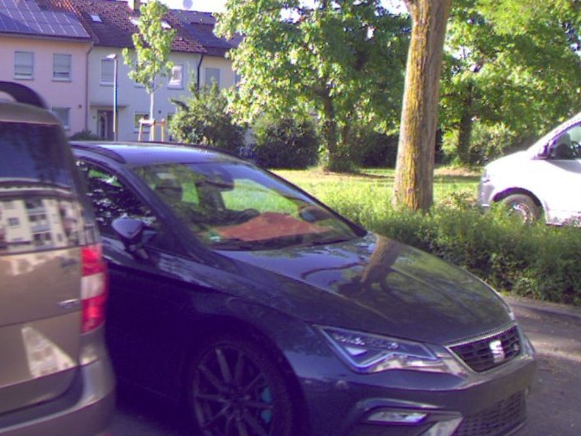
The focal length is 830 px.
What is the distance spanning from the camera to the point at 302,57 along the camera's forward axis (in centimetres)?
3274

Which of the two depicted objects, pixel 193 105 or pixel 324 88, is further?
pixel 193 105

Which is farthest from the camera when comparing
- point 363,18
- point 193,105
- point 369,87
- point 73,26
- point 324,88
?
point 73,26

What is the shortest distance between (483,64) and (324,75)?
29.5 feet

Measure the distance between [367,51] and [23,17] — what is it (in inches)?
769

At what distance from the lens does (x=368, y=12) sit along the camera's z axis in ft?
96.9

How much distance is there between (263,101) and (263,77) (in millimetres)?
775

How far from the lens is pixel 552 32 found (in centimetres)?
4294

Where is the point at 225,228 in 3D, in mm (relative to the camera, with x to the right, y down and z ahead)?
(-359, 57, 4621)

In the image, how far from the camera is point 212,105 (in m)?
35.9

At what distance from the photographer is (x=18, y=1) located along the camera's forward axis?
42.5m

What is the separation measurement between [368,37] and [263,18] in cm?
372

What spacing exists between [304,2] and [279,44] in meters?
2.40

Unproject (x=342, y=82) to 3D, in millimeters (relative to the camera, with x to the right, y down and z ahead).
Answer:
(1616, -4222, 27608)

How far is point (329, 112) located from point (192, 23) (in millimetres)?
23389

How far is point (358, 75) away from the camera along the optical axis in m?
28.4

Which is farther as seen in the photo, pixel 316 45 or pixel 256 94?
pixel 256 94

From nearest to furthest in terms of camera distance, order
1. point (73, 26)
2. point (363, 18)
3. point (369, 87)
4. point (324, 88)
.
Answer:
point (369, 87) → point (363, 18) → point (324, 88) → point (73, 26)

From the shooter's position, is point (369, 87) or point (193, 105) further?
point (193, 105)

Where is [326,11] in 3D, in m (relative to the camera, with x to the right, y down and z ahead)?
(1.20, -6.81, 28.93)

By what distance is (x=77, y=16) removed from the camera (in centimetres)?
4339

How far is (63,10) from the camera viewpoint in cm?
4359

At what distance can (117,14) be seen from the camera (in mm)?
47748
